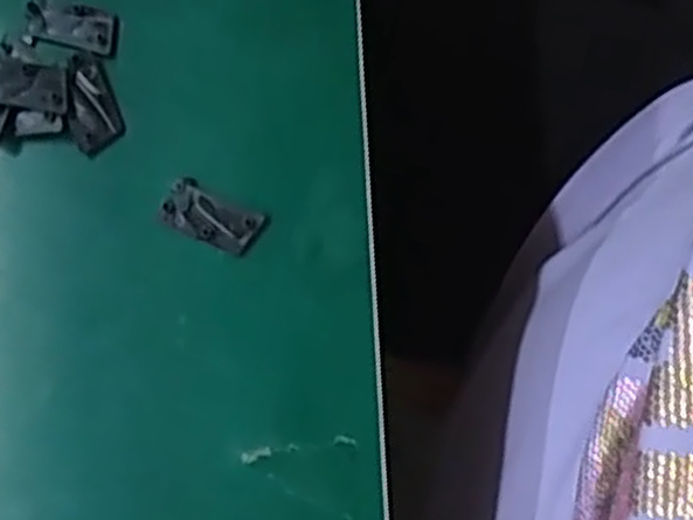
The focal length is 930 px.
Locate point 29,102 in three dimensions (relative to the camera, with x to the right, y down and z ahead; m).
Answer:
(-0.109, -0.054, 0.324)

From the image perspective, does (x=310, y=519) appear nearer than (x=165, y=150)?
Yes

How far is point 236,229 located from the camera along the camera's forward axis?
1.042ft

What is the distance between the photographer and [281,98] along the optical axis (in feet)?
1.077

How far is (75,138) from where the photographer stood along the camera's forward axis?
12.82 inches

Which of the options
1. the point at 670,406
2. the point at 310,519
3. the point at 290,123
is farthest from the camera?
the point at 290,123

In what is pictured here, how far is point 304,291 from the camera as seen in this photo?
12.39 inches

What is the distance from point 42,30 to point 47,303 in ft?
0.326

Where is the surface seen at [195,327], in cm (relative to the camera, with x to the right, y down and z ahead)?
(-5.0, 2.3, 31.1)

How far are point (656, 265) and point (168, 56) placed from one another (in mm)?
196

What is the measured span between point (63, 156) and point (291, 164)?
0.079m

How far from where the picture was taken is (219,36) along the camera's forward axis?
339 mm

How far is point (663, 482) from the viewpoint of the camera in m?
0.222

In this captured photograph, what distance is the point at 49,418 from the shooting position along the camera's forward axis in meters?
0.305

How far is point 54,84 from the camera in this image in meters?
0.326

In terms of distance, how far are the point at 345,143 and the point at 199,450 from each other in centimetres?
11.5

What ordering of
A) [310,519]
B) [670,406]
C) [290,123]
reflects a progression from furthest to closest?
[290,123]
[310,519]
[670,406]

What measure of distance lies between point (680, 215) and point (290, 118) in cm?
16.1

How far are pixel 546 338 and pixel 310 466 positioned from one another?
119mm

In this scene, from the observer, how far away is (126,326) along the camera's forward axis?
31.0 cm

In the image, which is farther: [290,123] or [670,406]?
[290,123]

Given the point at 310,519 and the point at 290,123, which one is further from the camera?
the point at 290,123

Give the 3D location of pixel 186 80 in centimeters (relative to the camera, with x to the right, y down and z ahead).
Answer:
(-5.7, -6.4, 33.6)
